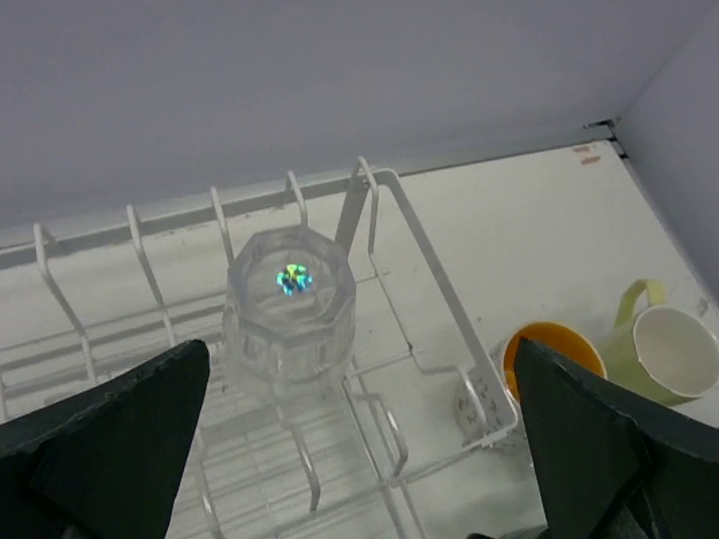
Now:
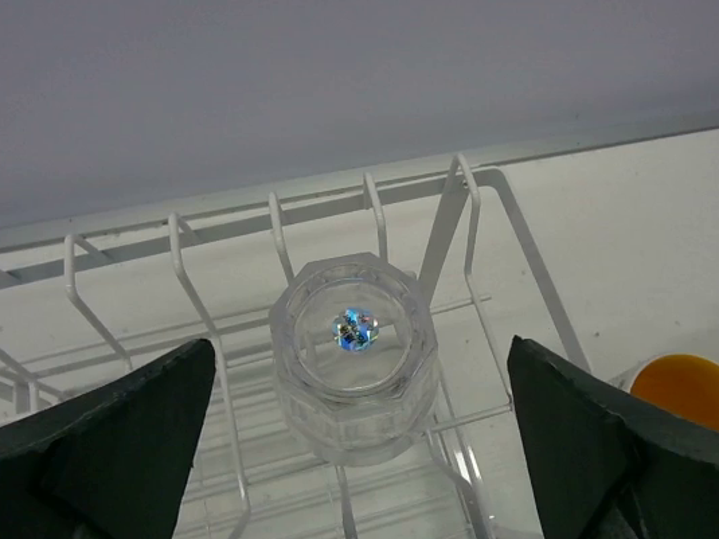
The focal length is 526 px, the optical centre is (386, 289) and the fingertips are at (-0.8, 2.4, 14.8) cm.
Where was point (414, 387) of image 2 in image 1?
[340, 324]
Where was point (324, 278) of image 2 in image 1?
[266, 247]
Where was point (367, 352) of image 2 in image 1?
[303, 300]
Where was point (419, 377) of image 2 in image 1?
[343, 317]
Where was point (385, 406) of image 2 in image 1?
[321, 334]
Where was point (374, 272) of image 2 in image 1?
[304, 239]
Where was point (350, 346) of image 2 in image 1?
[291, 293]
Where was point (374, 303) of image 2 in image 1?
[306, 263]
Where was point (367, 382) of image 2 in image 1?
[305, 316]
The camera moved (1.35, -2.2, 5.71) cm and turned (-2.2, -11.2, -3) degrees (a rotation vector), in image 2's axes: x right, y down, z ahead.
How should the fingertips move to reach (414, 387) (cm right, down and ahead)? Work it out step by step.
Match in image 1: (340, 324)
Lens distortion: small
Without the rotation = (340, 324) rotated by (2.2, 11.2, 3) degrees = (442, 304)
Disparity in y = 304 − 387 = -83 px
Pixels from centre = 304 − 289 = 15 px
Depth = (focal length × move down − pixels from centre × move ahead) ÷ disparity = (526 × (-2.2) − 15 × 5.71) ÷ (-83) = (-1157.2 − 85.65) ÷ (-83) = -1242.85 ÷ (-83) = 15.0 cm
Right of the camera = (x − centre x) × depth ÷ focal length = (414 − 386) × 15.0 ÷ 526 = 0.8 cm
Down from the camera = (y − centre y) × depth ÷ focal length = (387 − 289) × 15.0 ÷ 526 = 2.8 cm
Offset = (right, down, depth) − fingertips = (0.8, 2.8, 15.0) − (-0.8, 2.4, 14.8) = (1.6, 0.4, 0.2) cm
Between the fingers? yes
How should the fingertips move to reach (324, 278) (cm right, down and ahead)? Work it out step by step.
Match in image 1: (266, 247)
Lens distortion: small
Without the rotation = (266, 247) rotated by (2.2, 11.2, 3) degrees = (373, 224)
Disparity in y = 224 − 278 = -54 px
Pixels from centre = 224 − 289 = -65 px
Depth = (focal length × move down − pixels from centre × move ahead) ÷ disparity = (526 × (-2.2) − (-65) × 5.71) ÷ (-54) = (-1157.2 − (-371.15)) ÷ (-54) = -786.05 ÷ (-54) = 14.6 cm
Right of the camera = (x − centre x) × depth ÷ focal length = (324 − 386) × 14.6 ÷ 526 = -1.7 cm
Down from the camera = (y − centre y) × depth ÷ focal length = (278 − 289) × 14.6 ÷ 526 = -0.3 cm
Offset = (right, down, depth) − fingertips = (-1.7, -0.3, 14.6) − (-0.8, 2.4, 14.8) = (-0.9, -2.7, -0.2) cm
Between the fingers? no
